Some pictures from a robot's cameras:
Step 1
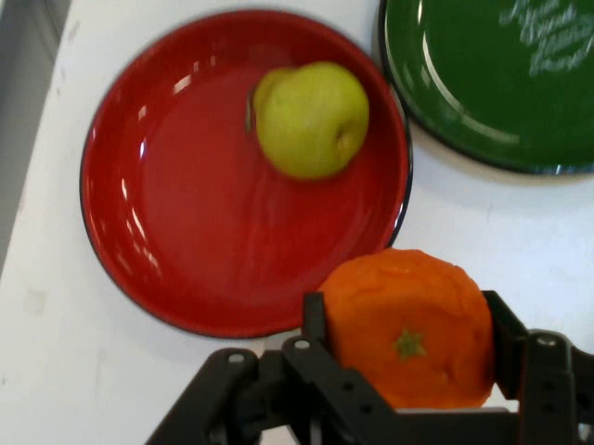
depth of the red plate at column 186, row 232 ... 43.7 cm
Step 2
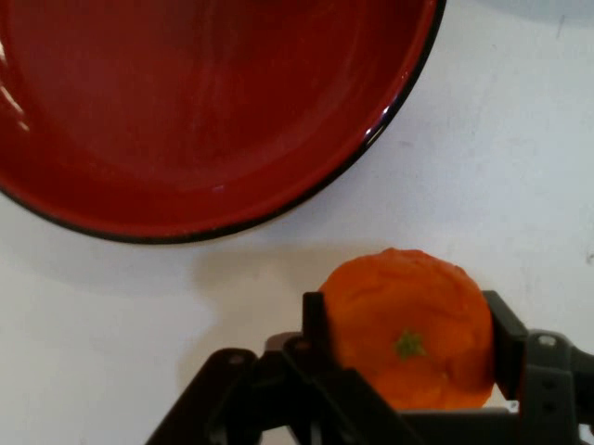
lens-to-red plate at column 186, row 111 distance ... 27.8 cm
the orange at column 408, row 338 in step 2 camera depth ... 15.0 cm
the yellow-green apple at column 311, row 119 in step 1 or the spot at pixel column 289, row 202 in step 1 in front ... the yellow-green apple at column 311, row 119 in step 1
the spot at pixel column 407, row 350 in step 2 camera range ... 15.0 cm
